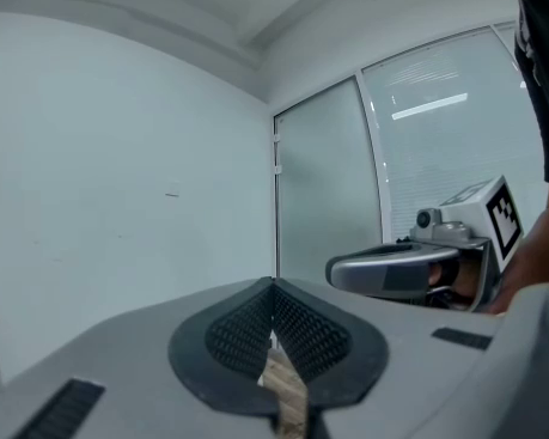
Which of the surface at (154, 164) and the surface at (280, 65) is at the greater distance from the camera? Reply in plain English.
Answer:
Farther: the surface at (280, 65)
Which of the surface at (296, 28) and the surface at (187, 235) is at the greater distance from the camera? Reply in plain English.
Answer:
Farther: the surface at (296, 28)
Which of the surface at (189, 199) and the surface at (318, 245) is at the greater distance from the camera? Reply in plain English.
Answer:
Farther: the surface at (318, 245)
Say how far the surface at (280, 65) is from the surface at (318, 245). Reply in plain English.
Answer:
That's roughly 214 centimeters.
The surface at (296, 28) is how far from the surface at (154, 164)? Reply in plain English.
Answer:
242 centimeters
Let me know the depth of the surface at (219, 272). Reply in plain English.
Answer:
139 centimeters or so.
